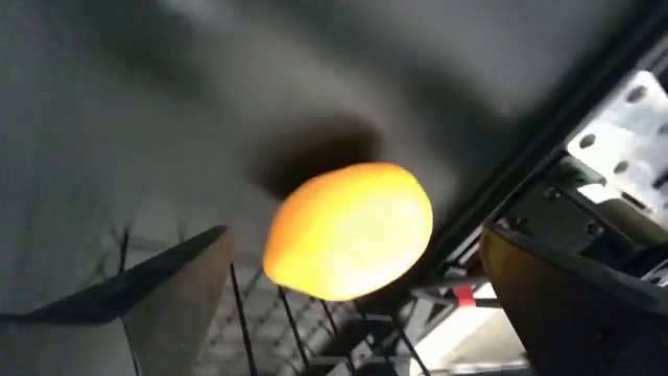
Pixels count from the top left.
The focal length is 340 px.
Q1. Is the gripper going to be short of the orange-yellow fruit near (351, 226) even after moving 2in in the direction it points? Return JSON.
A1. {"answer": false}

